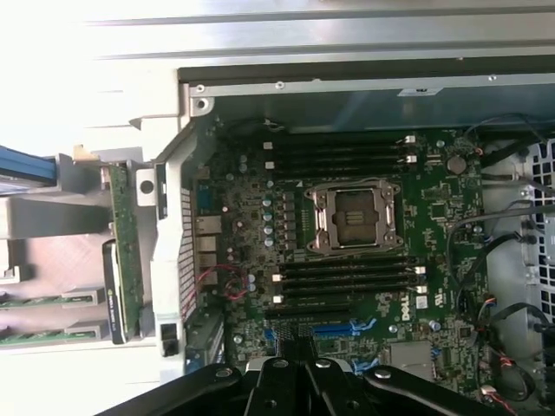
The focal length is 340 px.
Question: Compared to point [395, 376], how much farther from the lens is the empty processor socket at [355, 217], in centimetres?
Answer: Something like 26.0 cm.

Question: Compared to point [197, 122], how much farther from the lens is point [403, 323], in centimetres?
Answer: Something like 13.6 cm.

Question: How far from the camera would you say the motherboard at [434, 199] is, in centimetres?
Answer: 36.4 cm or so.

